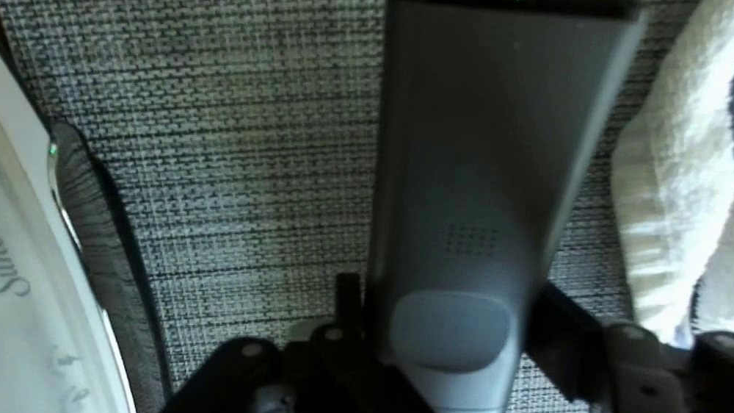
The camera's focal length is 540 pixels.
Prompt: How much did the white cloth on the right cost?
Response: I can't tell its price from a photo.

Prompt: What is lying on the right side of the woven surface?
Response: A white cloth

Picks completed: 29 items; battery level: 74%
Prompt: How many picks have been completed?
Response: 29 items

Prompt: What's the distance between the long dark grey bar at (477,126) and the spot at pixel (586,52) in centimetres?
Response: The distance is about 2.4 centimeters.

Prompt: camera to the spot at pixel (86,145) distance pls
Give it in centimetres.
Response: I'd estimate 15.3 centimeters.

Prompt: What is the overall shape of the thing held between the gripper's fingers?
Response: A long rectangular block

